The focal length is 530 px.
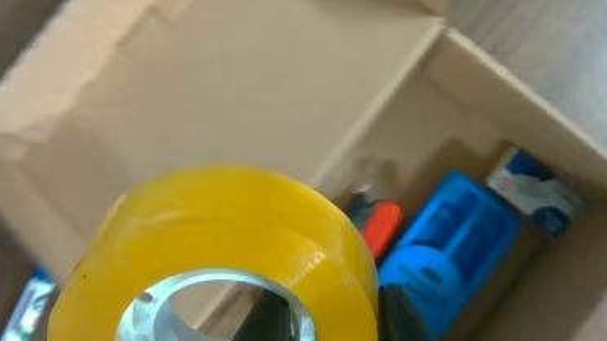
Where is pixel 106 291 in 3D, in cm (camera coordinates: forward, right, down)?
(9.1, -3.2, 2.0)

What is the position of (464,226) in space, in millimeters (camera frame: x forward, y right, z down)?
(315, 98, 33)

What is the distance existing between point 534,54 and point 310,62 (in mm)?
168

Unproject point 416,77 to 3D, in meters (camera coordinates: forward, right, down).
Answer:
(0.336, 0.074, -0.061)

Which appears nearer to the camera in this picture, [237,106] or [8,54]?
[237,106]

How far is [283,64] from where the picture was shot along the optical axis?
0.257 m

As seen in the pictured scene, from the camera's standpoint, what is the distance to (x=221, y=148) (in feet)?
0.853

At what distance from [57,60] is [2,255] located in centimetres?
17.3

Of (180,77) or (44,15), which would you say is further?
(44,15)

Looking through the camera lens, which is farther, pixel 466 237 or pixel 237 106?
pixel 466 237

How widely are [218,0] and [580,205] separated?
0.242m

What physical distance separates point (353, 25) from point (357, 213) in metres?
0.122

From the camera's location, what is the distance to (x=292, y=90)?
0.834 feet

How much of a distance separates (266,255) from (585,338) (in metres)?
0.320

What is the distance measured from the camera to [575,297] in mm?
253

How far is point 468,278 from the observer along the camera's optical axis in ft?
1.023

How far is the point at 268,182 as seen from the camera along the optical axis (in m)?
0.097

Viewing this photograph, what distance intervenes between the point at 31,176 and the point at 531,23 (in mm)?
309

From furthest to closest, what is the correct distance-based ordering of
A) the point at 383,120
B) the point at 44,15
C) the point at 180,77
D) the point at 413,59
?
the point at 44,15 → the point at 383,120 → the point at 180,77 → the point at 413,59

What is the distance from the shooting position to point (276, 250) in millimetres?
86

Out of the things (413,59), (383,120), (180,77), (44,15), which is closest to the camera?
(413,59)

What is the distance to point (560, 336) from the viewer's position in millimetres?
242

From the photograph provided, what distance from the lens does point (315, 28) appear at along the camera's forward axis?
25.5 cm
